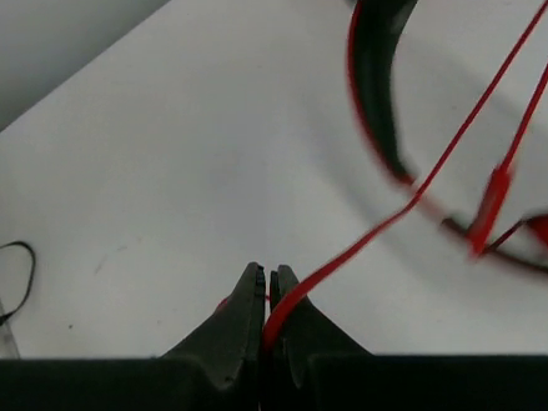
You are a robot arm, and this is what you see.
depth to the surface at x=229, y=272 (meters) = 0.477
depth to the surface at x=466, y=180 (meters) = 0.445
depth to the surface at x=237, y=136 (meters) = 0.529
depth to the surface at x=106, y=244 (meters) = 0.527
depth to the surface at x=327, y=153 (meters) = 0.493
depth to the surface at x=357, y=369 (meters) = 0.034
